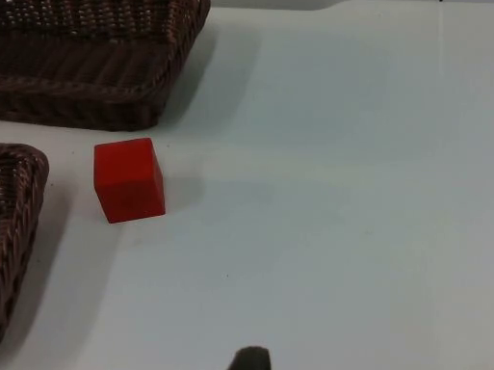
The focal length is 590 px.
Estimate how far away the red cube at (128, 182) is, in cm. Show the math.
True span ≈ 6.6 cm
Edge pixels: (122, 141), (134, 220)
Span in the image = √((134 − 122)² + (220 − 141)²) = 80 px
Distance = focal length × true span / span in the image = 590 × 6.6 / 80 = 48.7 cm
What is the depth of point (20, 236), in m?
0.426
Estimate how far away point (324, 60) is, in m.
0.653
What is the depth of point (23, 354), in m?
0.427
